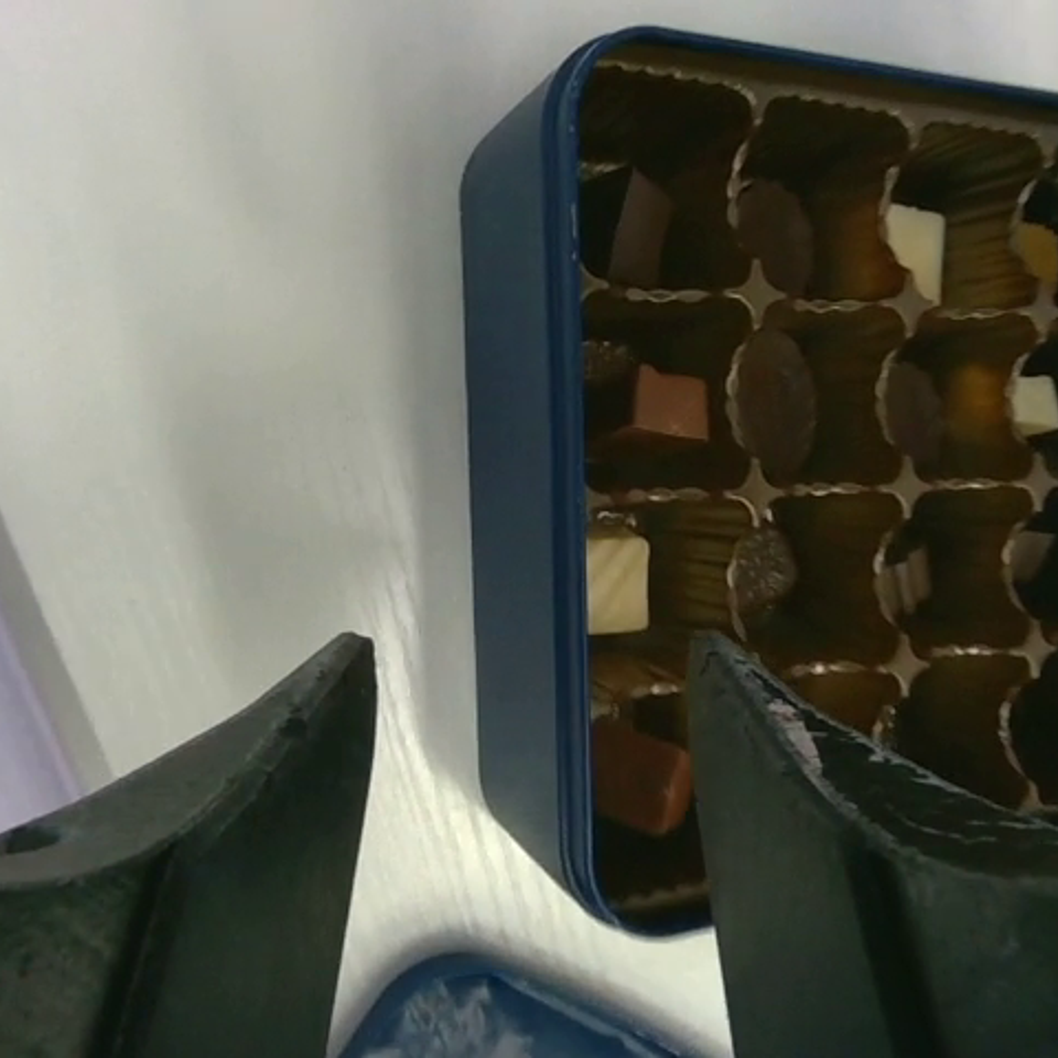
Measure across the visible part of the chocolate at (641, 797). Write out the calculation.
Actual size: about 2.2 cm
Opposite edges: (641, 735), (641, 832)
Size in pixels = 832 - 735 = 97 px
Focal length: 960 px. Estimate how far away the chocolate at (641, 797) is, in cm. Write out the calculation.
Depth = focal length * actual size / size in pixels = 960 * 2.2 / 97 = 21.8 cm
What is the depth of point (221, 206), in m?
0.21
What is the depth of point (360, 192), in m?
0.22
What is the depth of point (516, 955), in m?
0.25
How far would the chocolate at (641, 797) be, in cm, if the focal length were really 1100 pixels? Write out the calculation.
Depth = focal length * actual size / size in pixels = 1100 * 2.2 / 97 = 24.9 cm
